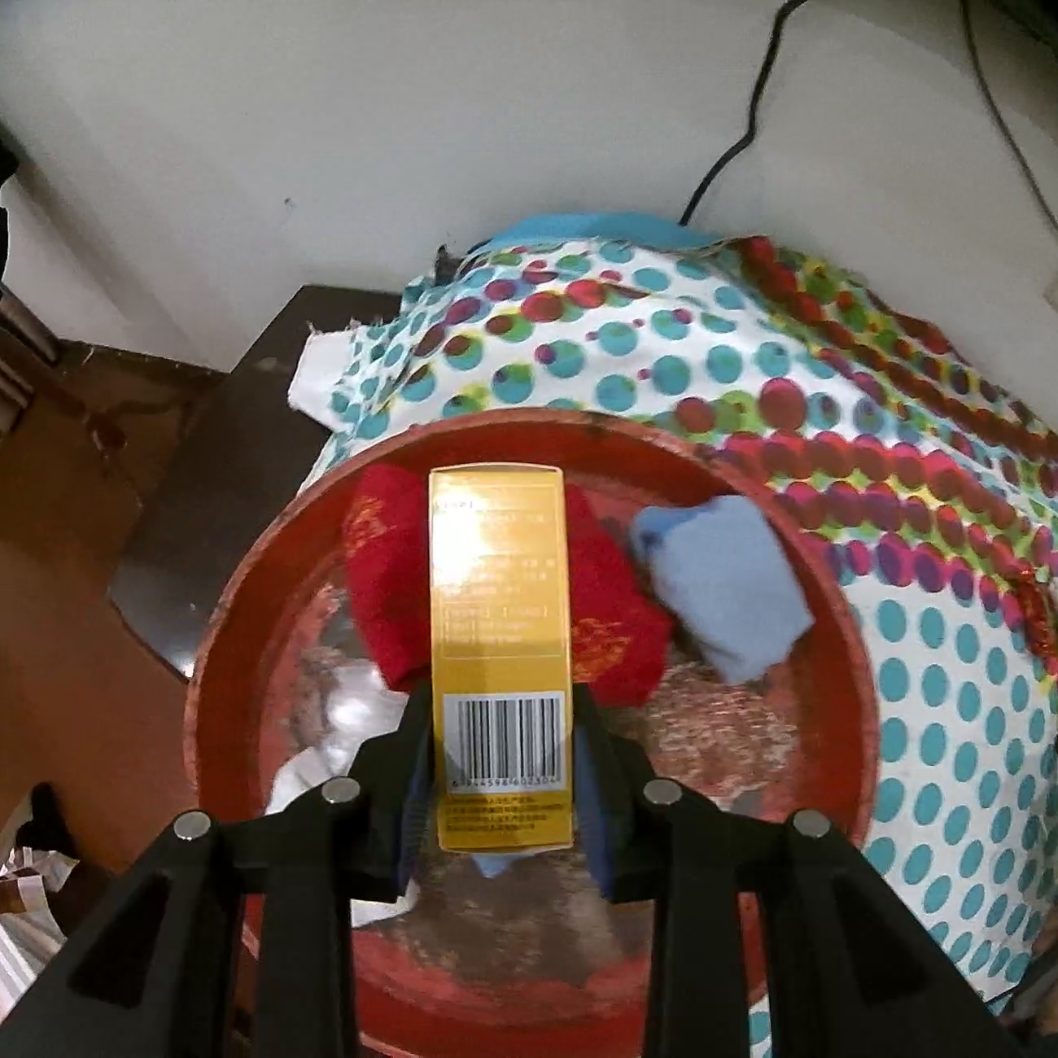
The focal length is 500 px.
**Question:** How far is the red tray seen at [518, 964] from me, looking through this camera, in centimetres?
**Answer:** 18.3 centimetres.

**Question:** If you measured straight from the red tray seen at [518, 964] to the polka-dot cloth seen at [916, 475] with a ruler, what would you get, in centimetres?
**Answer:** 36.3 centimetres.

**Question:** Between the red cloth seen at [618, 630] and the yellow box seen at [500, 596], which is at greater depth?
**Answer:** The red cloth.

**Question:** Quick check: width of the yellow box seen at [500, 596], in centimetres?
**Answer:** 3.0 centimetres.

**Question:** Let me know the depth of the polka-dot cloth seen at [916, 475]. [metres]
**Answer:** 0.236 metres.

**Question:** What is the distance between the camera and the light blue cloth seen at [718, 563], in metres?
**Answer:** 0.194 metres.

